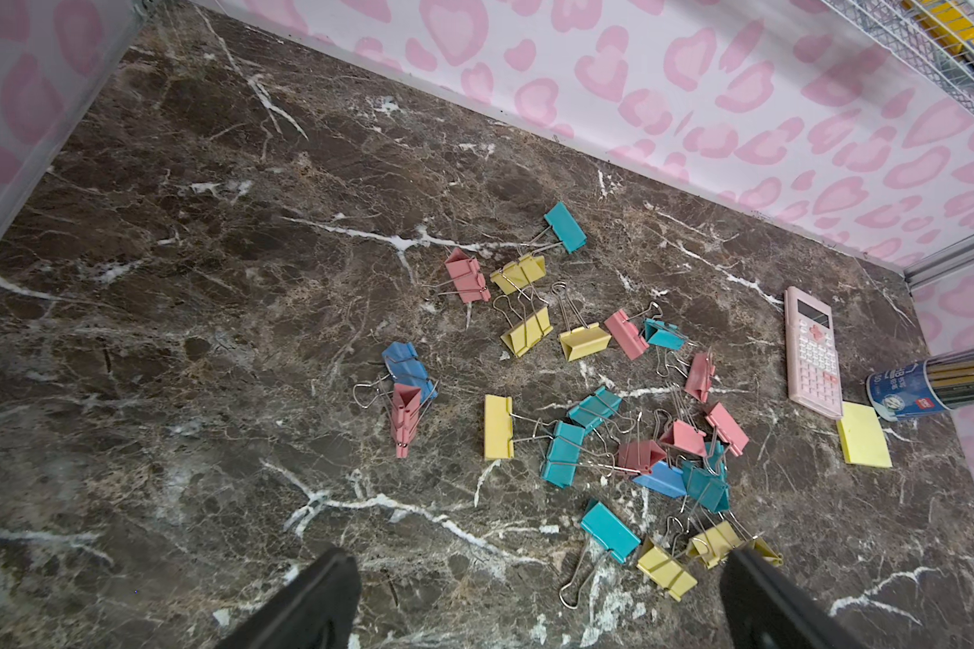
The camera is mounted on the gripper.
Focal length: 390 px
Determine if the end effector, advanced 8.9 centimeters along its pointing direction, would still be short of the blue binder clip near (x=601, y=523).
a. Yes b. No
a
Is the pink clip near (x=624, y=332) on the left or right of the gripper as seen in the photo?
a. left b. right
b
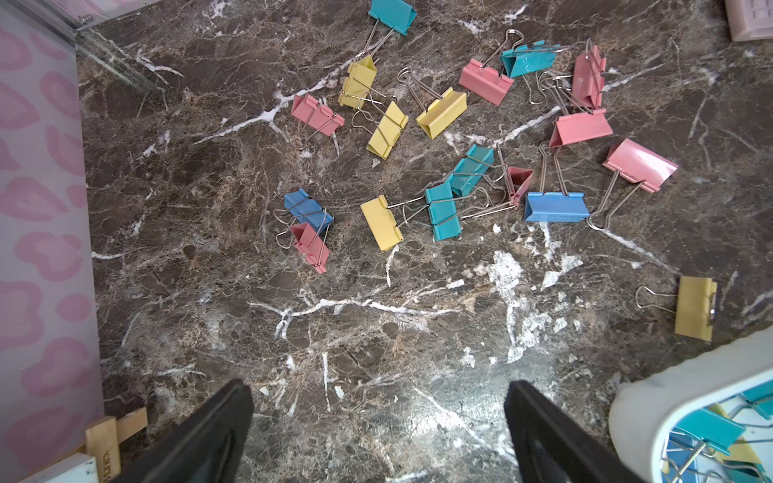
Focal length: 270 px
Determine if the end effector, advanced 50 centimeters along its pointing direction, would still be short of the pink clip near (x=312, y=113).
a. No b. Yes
a
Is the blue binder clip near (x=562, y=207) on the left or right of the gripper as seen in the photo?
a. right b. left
a
